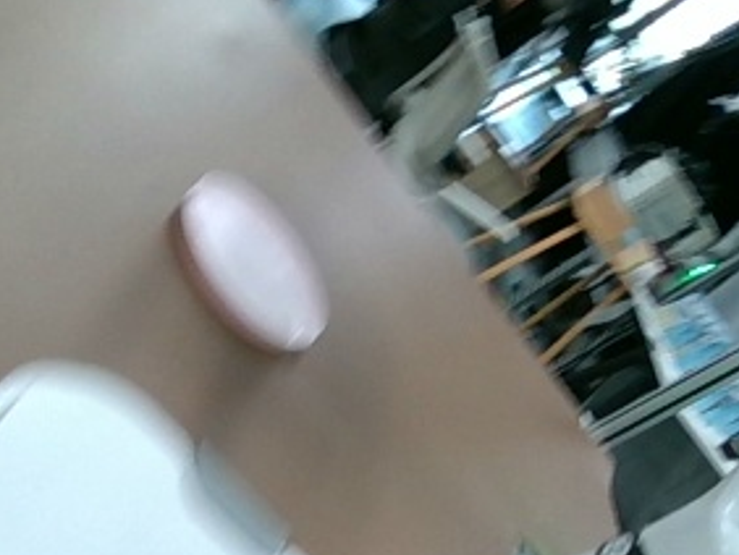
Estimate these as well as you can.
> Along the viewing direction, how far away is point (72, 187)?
84.7 centimetres
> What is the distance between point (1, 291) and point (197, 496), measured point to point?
28.7 centimetres
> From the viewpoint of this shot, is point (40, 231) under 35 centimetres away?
no
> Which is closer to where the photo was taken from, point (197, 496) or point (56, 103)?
point (197, 496)
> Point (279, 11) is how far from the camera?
167.7 centimetres
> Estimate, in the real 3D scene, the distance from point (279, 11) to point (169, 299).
91.9 centimetres
